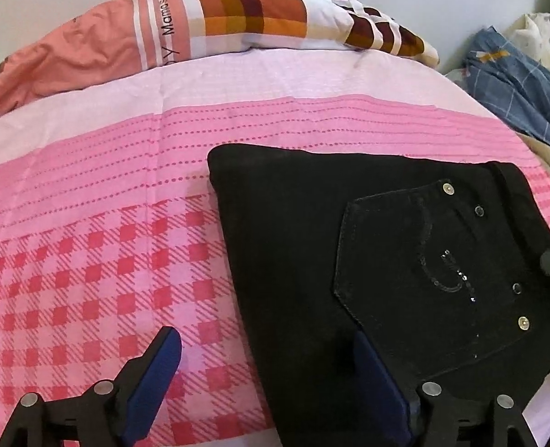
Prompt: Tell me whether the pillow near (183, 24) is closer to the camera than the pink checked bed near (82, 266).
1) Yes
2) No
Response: 2

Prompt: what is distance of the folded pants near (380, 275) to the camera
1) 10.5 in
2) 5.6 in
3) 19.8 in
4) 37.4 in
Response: 2

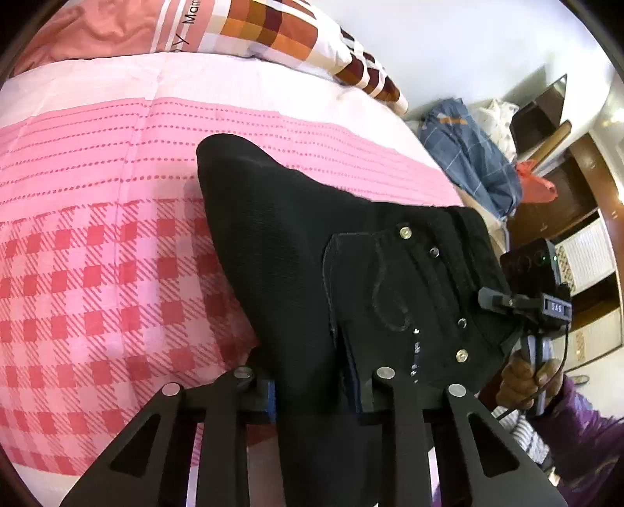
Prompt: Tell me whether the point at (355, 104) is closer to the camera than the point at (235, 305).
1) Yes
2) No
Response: 2

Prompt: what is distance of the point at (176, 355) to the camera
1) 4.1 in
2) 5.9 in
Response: 1

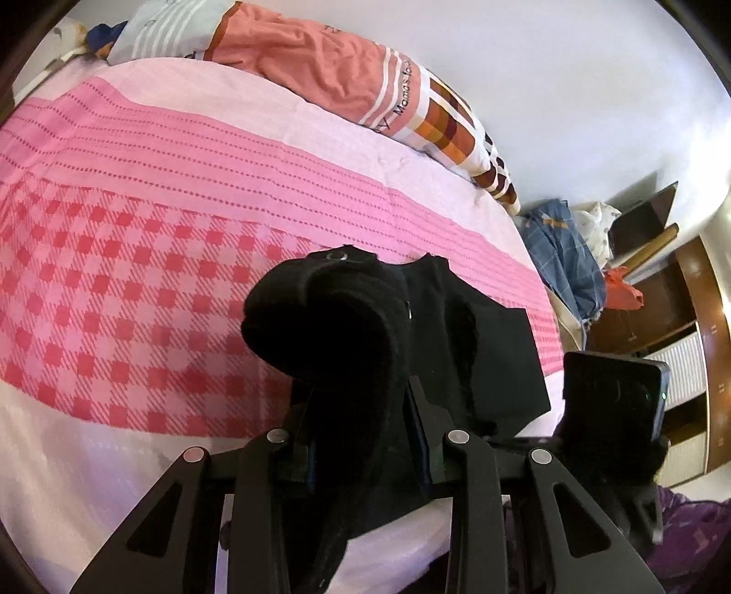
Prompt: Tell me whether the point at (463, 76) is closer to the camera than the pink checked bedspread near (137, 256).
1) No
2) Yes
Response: 1

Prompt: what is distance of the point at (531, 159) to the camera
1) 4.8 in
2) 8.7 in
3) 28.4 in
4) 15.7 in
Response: 3

